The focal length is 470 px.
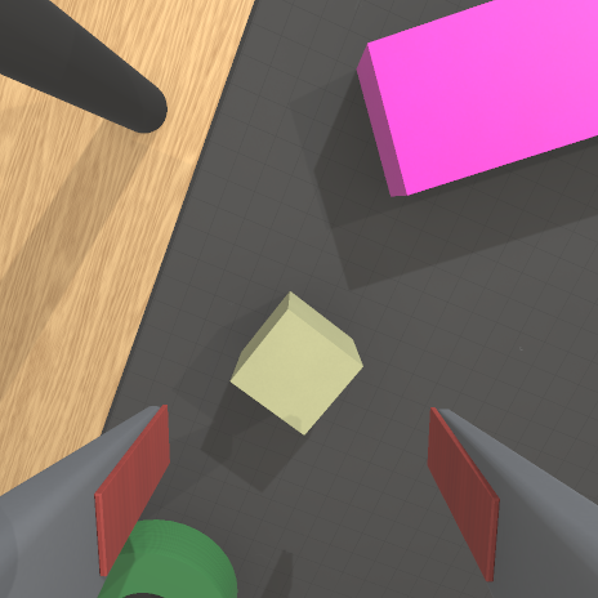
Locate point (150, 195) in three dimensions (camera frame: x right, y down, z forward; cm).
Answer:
(-28.0, -19.5, 88.4)

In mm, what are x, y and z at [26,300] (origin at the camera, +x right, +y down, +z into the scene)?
(-537, 4, 926)

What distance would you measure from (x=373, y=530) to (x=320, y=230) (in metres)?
0.13

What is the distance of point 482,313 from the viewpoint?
0.18 m

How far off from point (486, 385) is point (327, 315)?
6.9 cm

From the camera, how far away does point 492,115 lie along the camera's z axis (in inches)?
5.48

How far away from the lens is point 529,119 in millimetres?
139

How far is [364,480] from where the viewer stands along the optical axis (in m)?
0.19

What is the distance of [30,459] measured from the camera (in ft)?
3.27

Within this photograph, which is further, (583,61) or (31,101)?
(31,101)

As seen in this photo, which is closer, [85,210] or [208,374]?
[208,374]

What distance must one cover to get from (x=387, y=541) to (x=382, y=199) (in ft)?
0.47

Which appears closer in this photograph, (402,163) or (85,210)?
(402,163)

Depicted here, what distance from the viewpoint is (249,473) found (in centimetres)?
19.3

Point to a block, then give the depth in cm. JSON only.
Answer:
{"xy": [297, 364], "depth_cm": 15.1}

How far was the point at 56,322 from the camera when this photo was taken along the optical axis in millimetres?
935

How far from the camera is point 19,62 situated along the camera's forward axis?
44.2cm

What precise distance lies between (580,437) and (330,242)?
0.13 meters
